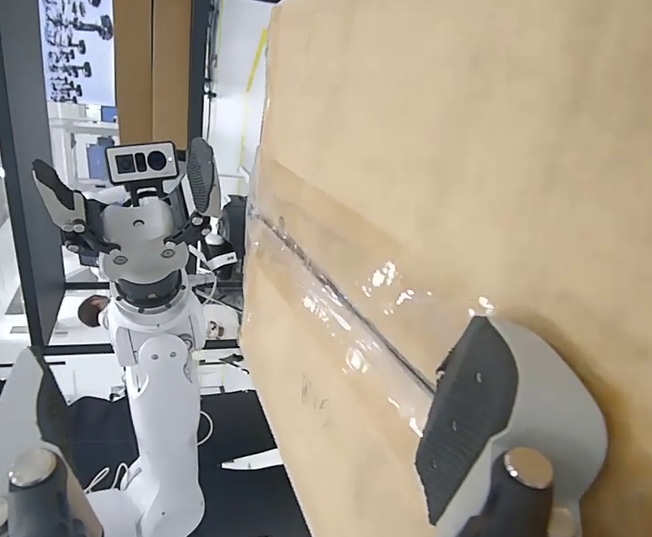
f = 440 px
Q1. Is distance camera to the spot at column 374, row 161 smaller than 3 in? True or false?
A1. false

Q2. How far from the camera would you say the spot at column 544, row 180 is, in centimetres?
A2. 10.1

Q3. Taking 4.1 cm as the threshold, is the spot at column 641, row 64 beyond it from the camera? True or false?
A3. true

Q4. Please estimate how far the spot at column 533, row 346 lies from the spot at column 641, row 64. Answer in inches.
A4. 2.3

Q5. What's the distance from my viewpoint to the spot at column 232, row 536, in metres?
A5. 0.873

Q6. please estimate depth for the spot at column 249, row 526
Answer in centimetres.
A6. 88.2

